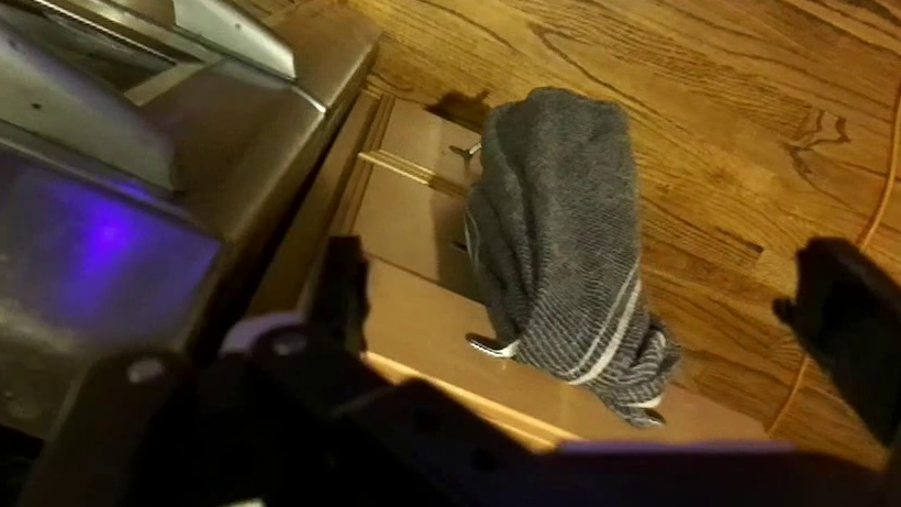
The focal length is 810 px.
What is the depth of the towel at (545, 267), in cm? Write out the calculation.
Physical size ≈ 11.4 cm
Edge pixels: (477, 283), (641, 246)
Size in pixels = √((641 - 477)² + (283 - 246)²) = 168 px
Depth = focal length × physical size / size in pixels = 810 × 11.4 / 168 = 55.0 cm
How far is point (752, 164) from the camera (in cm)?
126.6
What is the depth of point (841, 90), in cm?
122.2
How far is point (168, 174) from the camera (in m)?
0.384
